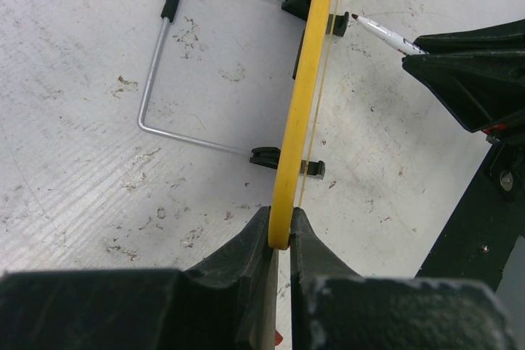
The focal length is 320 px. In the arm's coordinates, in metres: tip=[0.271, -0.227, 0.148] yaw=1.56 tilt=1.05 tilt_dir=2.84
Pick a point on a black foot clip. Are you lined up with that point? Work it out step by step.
Black foot clip: pixel (266, 154)
Where the gripper would land if lowered vertically: (217, 211)
Gap right in the picture ≈ 0.041 m
Gap up in the picture ≈ 0.051 m
Picture right, in the arm's axes = (cos(yaw), sin(yaw)) = (cos(1.56), sin(1.56)) = (0.011, 1.000)
Picture up, in the arm's axes = (-sin(yaw), cos(yaw)) = (-1.000, 0.011)
Move = gap right × picture right + gap up × picture up = 0.041 × (0.011, 1.000) + 0.051 × (-1.000, 0.011) = (-0.051, 0.042) m
Goal = tip + move = (0.271, -0.227) + (-0.051, 0.042) = (0.220, -0.185) m
Distance to move = √((-0.051)² + 0.042²) = 0.066 m
Lined up (within 0.02 m)? 0.066 ≥ 0.02, so no
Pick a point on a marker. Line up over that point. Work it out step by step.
Marker: pixel (394, 40)
Where the gripper would land if lowered vertically: (217, 211)
Gap right in the picture ≈ 0.108 m
Gap up in the picture ≈ 0.131 m
Picture right, in the arm's axes = (cos(yaw), sin(yaw)) = (cos(1.56), sin(1.56)) = (0.011, 1.000)
Picture up, in the arm's axes = (-sin(yaw), cos(yaw)) = (-1.000, 0.011)
Move = gap right × picture right + gap up × picture up = 0.108 × (0.011, 1.000) + 0.131 × (-1.000, 0.011) = (-0.130, 0.109) m
Goal = tip + move = (0.271, -0.227) + (-0.130, 0.109) = (0.141, -0.118) m
Distance to move = √((-0.130)² + 0.109²) = 0.170 m
Already lined up (within 0.02 m)? 0.170 ≥ 0.02, so no
